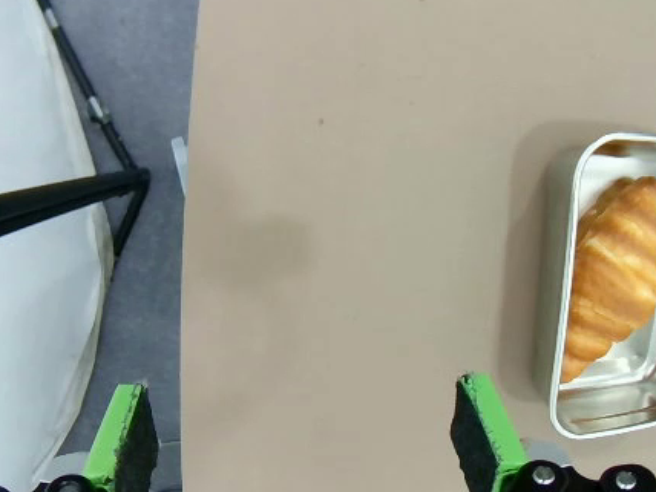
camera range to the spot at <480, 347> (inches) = 14
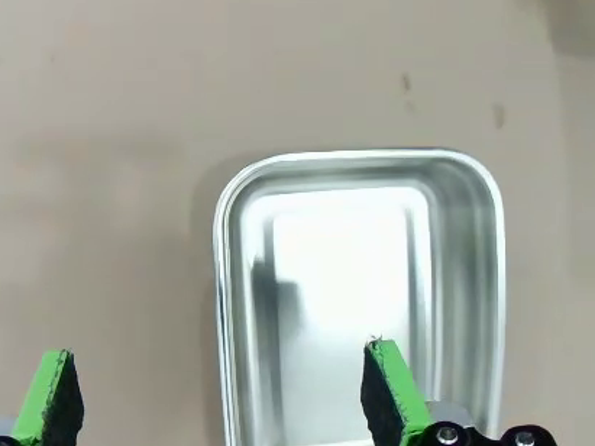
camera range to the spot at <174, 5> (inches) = 10
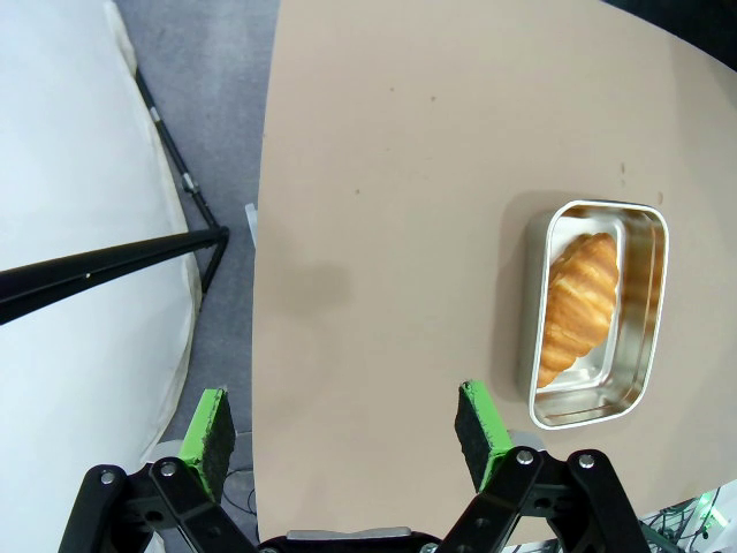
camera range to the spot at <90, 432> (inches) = 26
